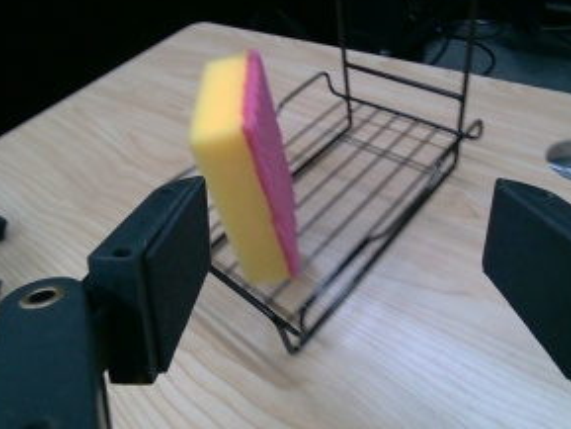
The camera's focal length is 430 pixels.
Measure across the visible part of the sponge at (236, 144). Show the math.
True size ≈ 12.5 cm
Edges: (215, 59), (271, 284)
Size in the image = √((271 - 215)² + (284 - 59)²) = 232 px
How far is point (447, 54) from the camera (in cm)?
171.8
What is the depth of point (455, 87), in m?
0.41
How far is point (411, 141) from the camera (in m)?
0.37
